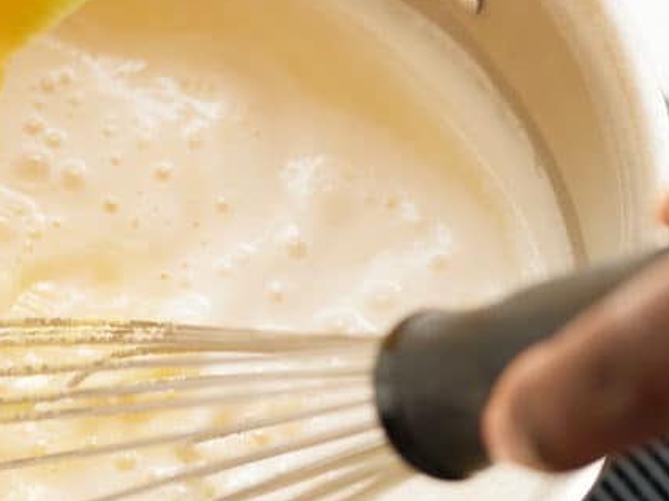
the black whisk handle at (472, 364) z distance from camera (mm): 488
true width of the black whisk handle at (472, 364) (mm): 26
